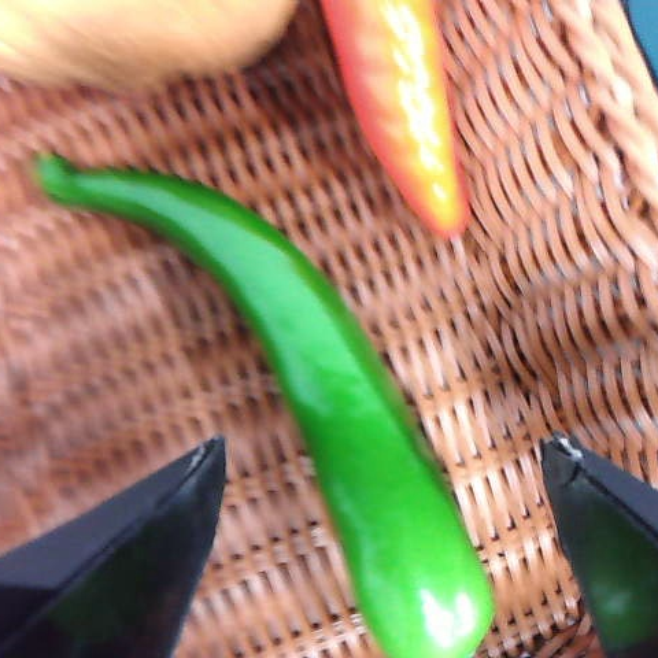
Operator: Would it be wrong to say the gripper is to the left of the yellow potato in the wrist camera image?
Robot: Yes
Operator: Which sideways nudge to the yellow potato is the risky one with the pepper at column 387, row 40 nearby, right or left from the camera's view?
Robot: Right
